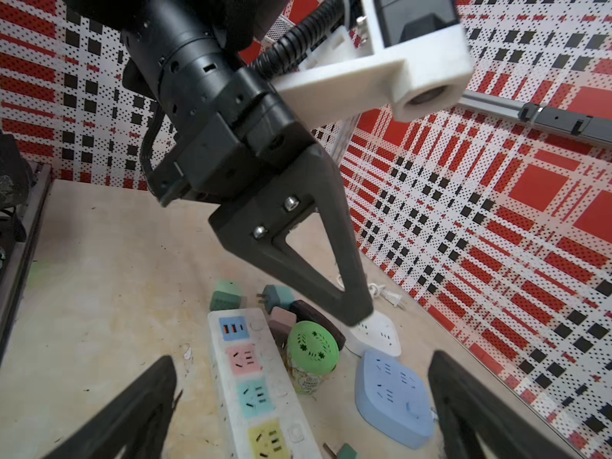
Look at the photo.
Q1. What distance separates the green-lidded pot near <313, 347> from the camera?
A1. 33.1 centimetres

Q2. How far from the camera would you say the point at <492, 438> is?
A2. 6.8 centimetres

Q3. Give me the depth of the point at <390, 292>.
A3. 59.8 centimetres

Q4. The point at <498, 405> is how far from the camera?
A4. 7.1 centimetres

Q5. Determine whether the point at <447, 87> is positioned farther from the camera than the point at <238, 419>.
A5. no

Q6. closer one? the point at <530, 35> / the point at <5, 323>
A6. the point at <5, 323>

